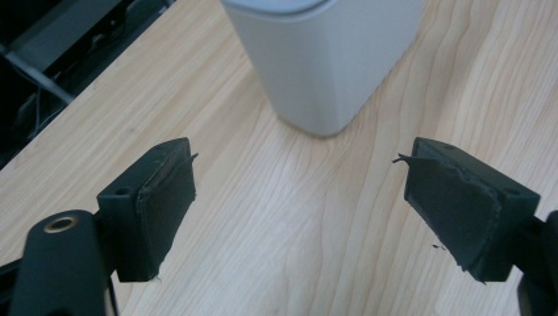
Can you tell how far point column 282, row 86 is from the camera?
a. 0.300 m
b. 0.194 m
b. 0.194 m
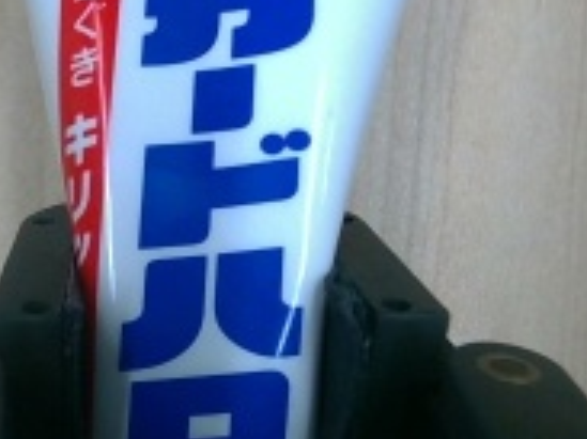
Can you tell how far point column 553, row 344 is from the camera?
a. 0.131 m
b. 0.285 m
a. 0.131 m
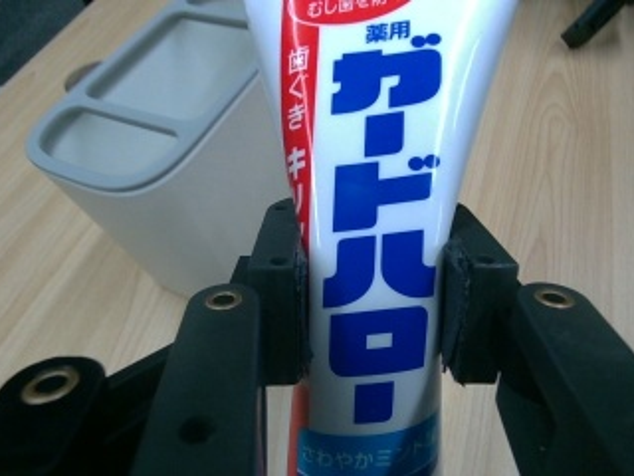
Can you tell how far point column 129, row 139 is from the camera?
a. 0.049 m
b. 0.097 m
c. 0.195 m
c. 0.195 m
